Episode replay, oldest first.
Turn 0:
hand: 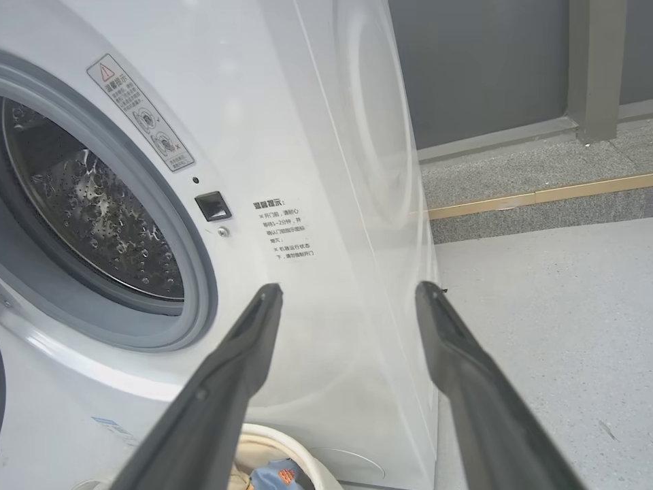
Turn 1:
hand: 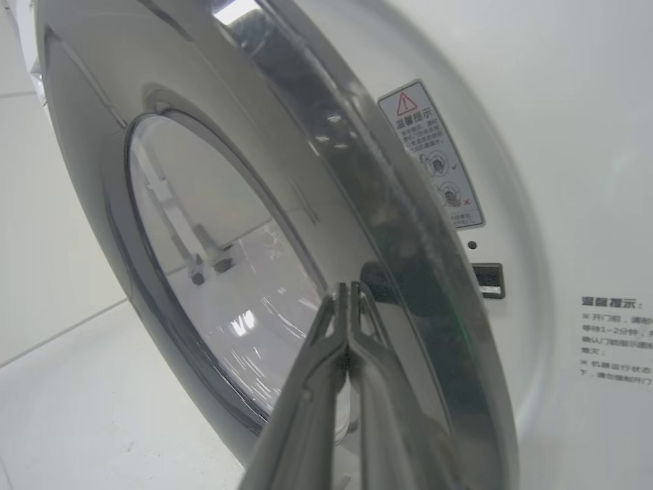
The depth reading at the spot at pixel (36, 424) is 112.1 cm.
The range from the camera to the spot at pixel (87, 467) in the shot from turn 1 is 87.2 cm.
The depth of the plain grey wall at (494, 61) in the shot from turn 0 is 88.0 cm.
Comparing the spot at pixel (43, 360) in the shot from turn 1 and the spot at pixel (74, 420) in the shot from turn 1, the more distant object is the spot at pixel (43, 360) in the shot from turn 1.
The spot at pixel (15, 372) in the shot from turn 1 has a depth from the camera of 155.8 cm.
